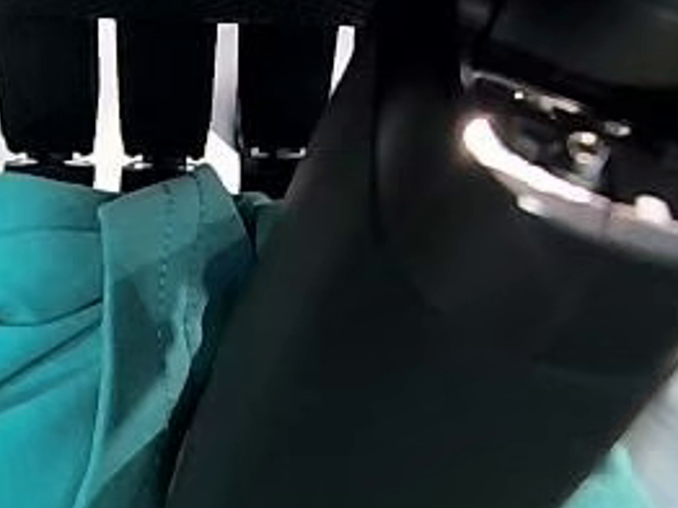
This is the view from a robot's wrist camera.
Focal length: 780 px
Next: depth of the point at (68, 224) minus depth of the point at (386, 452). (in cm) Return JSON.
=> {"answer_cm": 2.7}
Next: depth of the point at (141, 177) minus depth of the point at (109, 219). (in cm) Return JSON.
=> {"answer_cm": 3.3}
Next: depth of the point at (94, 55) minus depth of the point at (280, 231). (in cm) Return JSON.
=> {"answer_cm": 3.8}
